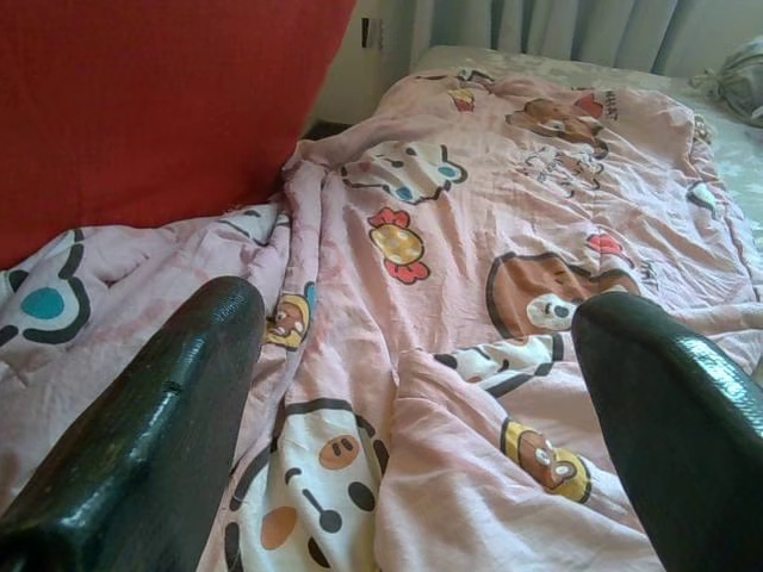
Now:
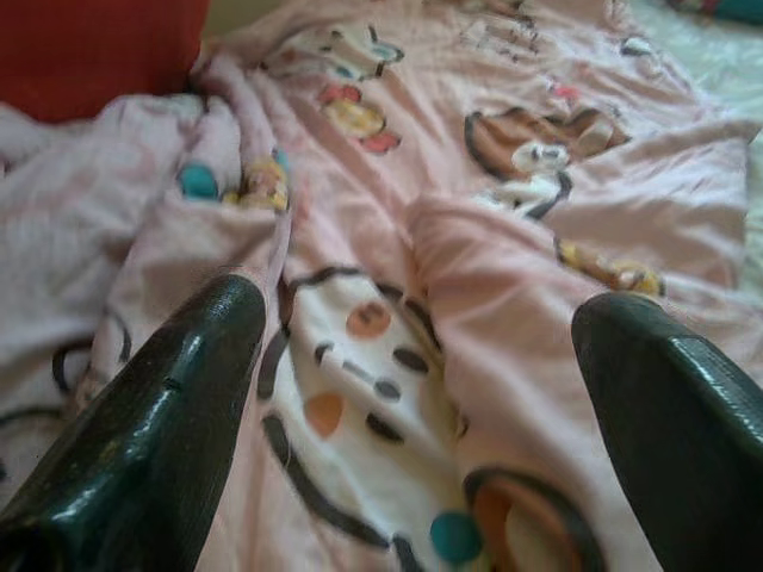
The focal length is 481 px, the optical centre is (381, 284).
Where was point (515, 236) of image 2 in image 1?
[471, 412]
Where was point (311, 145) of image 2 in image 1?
[345, 275]
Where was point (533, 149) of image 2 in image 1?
[548, 303]
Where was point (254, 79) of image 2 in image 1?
[327, 189]
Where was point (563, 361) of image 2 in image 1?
[451, 548]
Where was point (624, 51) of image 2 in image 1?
[689, 197]
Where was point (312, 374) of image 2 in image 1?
[280, 490]
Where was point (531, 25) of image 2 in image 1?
[602, 155]
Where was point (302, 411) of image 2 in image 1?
[260, 522]
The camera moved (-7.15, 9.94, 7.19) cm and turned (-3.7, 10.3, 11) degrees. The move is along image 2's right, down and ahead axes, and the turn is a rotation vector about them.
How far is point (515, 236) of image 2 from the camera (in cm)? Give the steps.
Match in image 1: (471, 412)
Lens distortion: small
With the camera's turn undone = (471, 412) rotated by (3.7, -10.3, -11) degrees = (402, 366)
Parallax in y = 366 - 236 = 130 px
Pixels from centre = 366 - 284 = 82 px
Depth = (focal length · move down - pixels from centre · move ahead) / parallax = (481 · 9.94 - 82 · 7.19) / 130 = (4781.14 - 589.58) / 130 = 4191.56 / 130 = 32.2 cm
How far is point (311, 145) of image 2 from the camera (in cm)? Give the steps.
Match in image 1: (345, 275)
Lens distortion: small
With the camera's turn undone = (345, 275) rotated by (3.7, -10.3, -11) degrees = (252, 259)
Parallax in y = 259 - 145 = 114 px
Pixels from centre = 259 - 284 = -25 px
Depth = (focal length · move down - pixels from centre · move ahead) / parallax = (481 · 9.94 - (-25) · 7.19) / 114 = (4781.14 - (-179.75)) / 114 = 4960.89 / 114 = 43.5 cm
